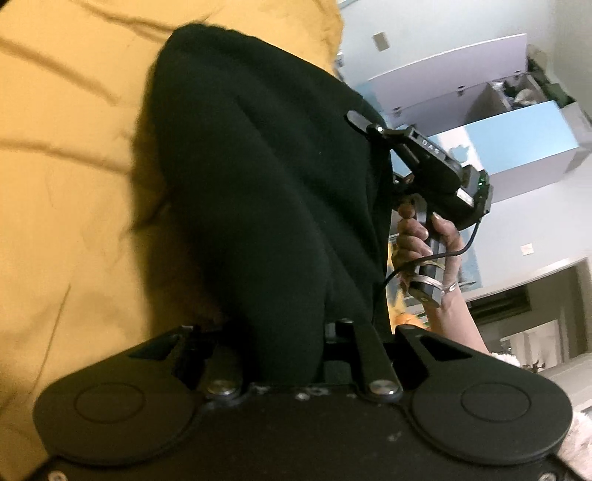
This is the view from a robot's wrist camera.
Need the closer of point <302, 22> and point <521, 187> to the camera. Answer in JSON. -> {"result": "point <302, 22>"}
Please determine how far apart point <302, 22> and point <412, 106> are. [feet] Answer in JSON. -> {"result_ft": 4.1}
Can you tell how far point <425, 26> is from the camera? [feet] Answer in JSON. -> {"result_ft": 4.8}
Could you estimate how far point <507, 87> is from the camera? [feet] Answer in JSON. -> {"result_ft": 4.6}
